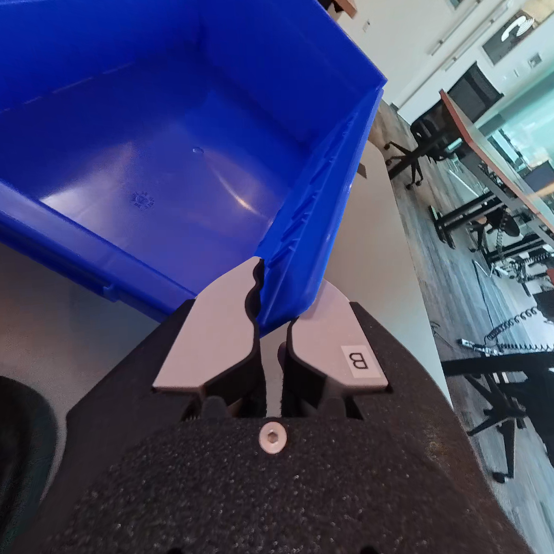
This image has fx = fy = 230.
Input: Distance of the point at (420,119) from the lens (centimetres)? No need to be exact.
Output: 253 centimetres.
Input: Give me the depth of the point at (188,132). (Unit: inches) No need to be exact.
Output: 9 inches.
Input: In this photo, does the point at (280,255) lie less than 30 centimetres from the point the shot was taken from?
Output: Yes.
